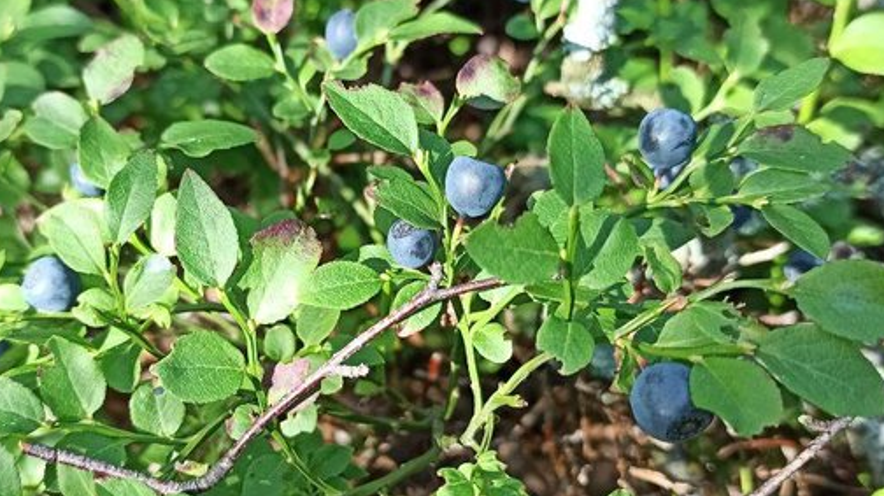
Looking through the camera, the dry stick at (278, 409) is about 19.0 cm away.
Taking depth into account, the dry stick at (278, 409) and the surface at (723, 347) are 6.1 cm apart.
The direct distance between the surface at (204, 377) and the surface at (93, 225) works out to 3.4 cm.
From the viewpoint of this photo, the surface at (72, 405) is 19.5 cm away.
